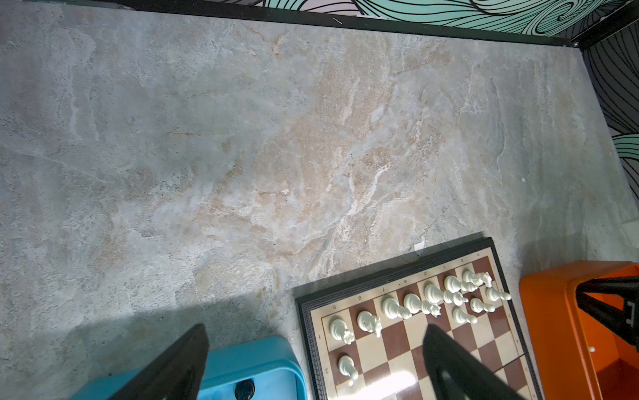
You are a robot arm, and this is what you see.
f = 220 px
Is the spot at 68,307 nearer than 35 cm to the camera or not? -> Yes.
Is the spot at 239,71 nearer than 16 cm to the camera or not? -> No.
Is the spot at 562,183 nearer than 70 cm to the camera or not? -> Yes.
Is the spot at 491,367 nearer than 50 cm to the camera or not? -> Yes.
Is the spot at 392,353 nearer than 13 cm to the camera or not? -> No.
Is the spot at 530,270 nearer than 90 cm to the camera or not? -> Yes.
